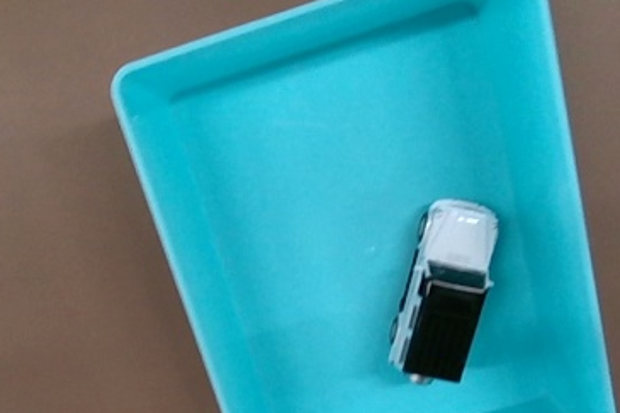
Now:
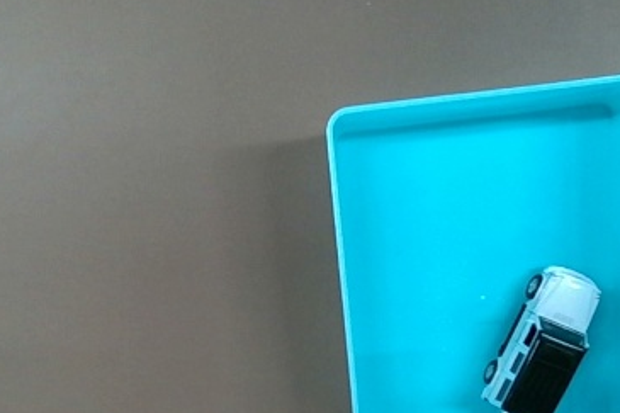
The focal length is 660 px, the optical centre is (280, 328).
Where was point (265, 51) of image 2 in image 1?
[69, 16]
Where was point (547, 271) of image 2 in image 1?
[433, 207]
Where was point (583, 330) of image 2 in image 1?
[484, 268]
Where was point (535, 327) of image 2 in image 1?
[425, 274]
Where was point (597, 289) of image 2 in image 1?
[493, 218]
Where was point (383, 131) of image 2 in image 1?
[217, 82]
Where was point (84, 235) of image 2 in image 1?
out of view
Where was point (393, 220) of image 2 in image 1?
[251, 179]
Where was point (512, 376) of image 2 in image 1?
[409, 333]
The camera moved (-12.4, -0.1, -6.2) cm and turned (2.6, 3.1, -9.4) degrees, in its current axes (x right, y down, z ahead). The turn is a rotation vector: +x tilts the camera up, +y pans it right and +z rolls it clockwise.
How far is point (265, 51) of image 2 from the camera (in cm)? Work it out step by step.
In image 1: (69, 16)
Lens distortion: small
Without the rotation = (69, 16) rotated by (-2.6, -3.1, 9.4) degrees = (86, 14)
Disparity in x = 86 - 265 = -179 px
Pixels from centre = 86 - 280 = -194 px
Depth = (focal length × move right - pixels from centre × move ahead) / disparity = (660 × (-12.4) - (-194) × (-6.2)) / (-179) = (-8184 - 1202.8) / (-179) = -9386.8 / (-179) = 52.4 cm
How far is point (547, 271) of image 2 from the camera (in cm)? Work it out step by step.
In image 1: (433, 207)
Lens distortion: small
Without the rotation = (433, 207) rotated by (-2.6, -3.1, 9.4) degrees = (410, 262)
Disparity in x = 410 - 547 = -137 px
Pixels from centre = 410 - 280 = 130 px
Depth = (focal length × move right - pixels from centre × move ahead) / disparity = (660 × (-12.4) - 130 × (-6.2)) / (-137) = (-8184 - (-806)) / (-137) = -7378 / (-137) = 53.9 cm
